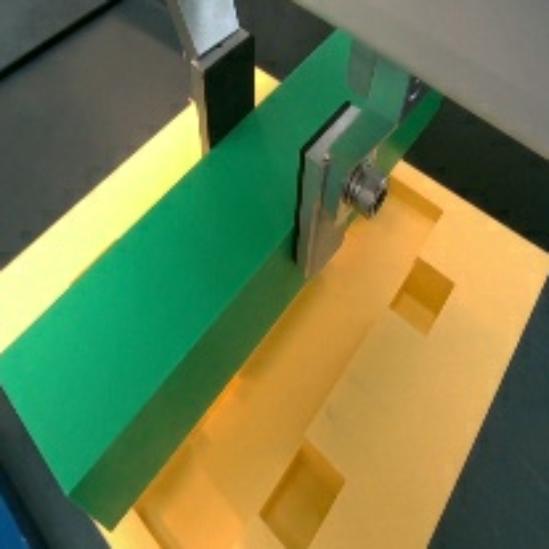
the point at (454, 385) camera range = 19.8 centimeters
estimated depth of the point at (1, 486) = 19.3 centimeters
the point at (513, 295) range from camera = 22.3 centimeters
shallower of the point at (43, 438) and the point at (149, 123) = the point at (43, 438)
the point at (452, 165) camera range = 32.2 centimeters
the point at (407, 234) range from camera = 25.5 centimeters
